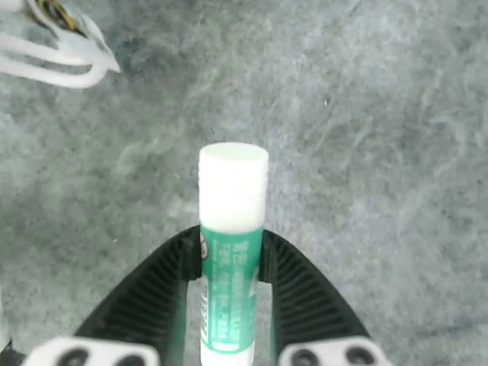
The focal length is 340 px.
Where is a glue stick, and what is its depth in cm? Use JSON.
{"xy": [232, 168], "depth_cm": 11.1}
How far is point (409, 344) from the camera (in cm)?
24.2
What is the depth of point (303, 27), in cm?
17.1
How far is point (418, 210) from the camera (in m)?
0.206
